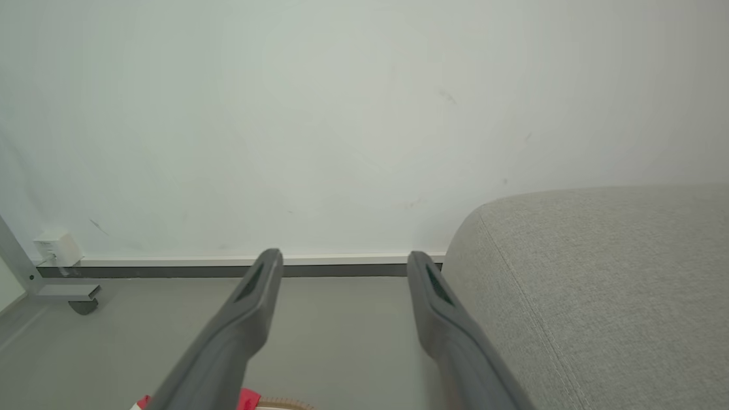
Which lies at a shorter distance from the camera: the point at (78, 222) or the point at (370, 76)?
The point at (370, 76)
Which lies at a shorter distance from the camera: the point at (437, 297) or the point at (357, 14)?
The point at (437, 297)
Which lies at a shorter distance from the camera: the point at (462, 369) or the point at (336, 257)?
The point at (462, 369)
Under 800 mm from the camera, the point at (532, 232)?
Yes
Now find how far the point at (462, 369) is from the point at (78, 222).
1092 mm
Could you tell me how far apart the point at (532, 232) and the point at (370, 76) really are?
417 mm
